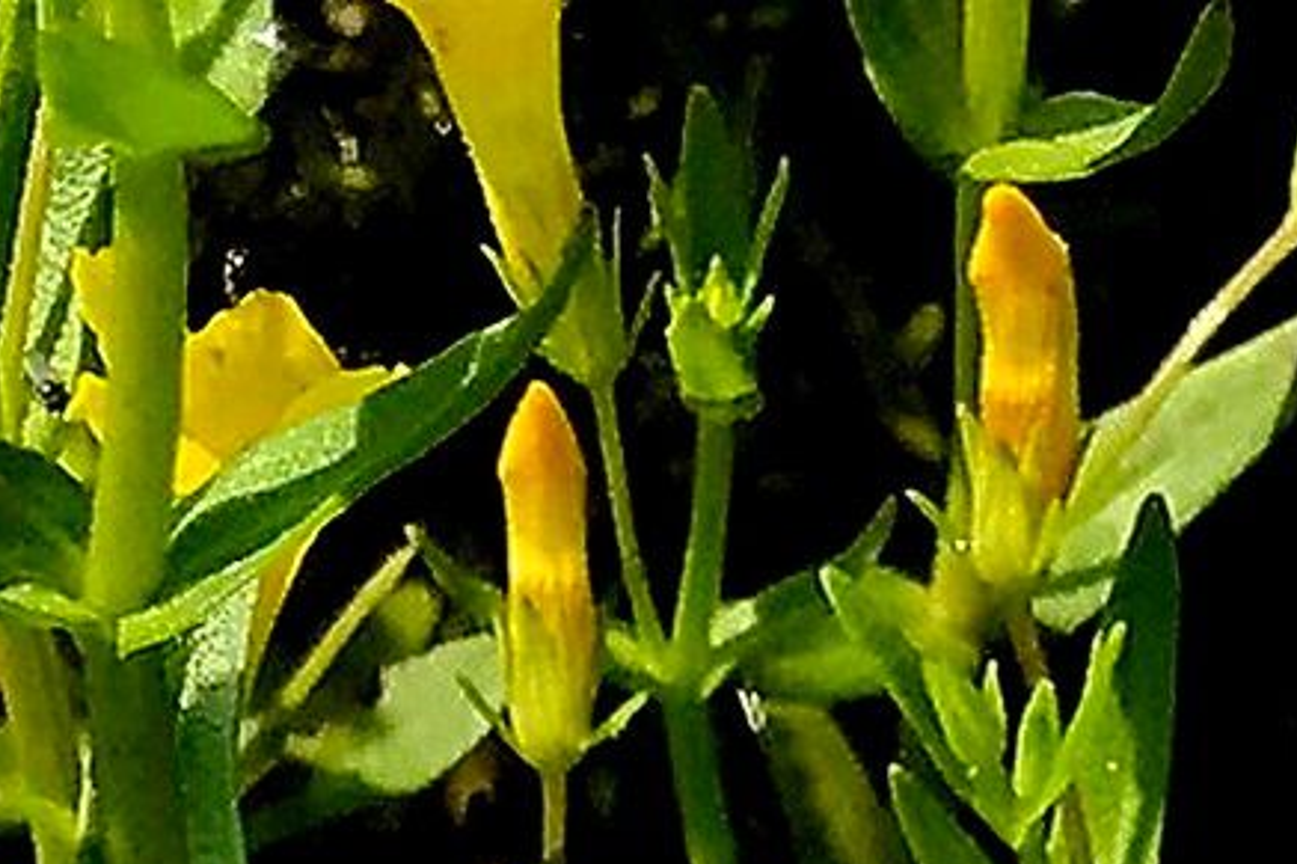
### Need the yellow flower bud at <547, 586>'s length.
1.3 centimetres

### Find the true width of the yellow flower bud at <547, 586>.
0.3 centimetres

